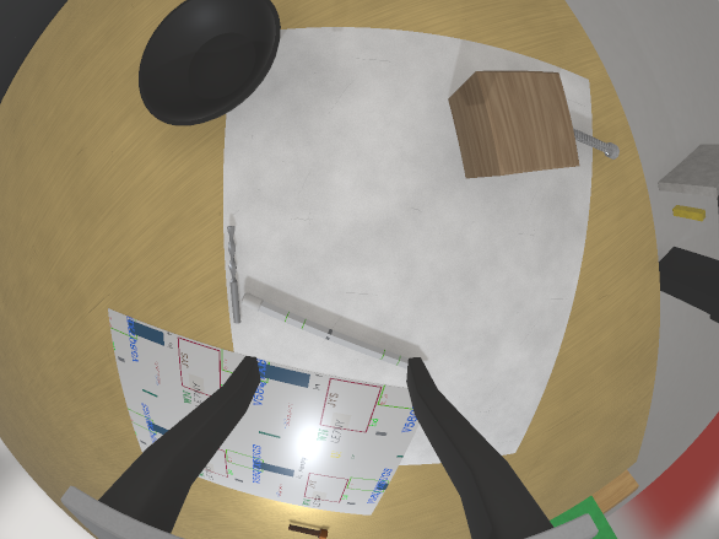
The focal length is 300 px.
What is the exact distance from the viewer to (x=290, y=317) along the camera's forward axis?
0.633 feet

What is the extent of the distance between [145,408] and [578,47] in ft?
1.726

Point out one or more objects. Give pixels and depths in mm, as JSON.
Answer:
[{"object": "pencil", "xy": [323, 330], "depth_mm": 196}, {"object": "bolt", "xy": [598, 145], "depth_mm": 158}, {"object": "cube", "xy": [513, 123], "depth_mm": 118}, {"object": "bowl", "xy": [209, 55], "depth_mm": 149}]

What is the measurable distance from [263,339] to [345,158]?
139mm

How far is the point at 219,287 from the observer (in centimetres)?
19.7

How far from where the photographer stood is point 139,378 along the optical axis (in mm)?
222

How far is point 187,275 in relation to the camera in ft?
0.637

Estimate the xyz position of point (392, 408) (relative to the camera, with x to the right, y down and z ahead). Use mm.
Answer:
(27, 112, 222)

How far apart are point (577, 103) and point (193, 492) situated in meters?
0.587

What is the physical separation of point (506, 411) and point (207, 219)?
11.52 inches

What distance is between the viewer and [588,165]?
0.561 feet

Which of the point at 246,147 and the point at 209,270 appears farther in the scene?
the point at 209,270

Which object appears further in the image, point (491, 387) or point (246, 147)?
point (491, 387)

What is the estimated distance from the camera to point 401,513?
27.2cm

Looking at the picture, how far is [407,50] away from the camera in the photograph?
0.155m

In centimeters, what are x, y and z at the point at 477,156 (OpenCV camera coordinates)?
(6.5, -6.2, 14.7)

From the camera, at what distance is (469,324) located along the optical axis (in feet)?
0.666
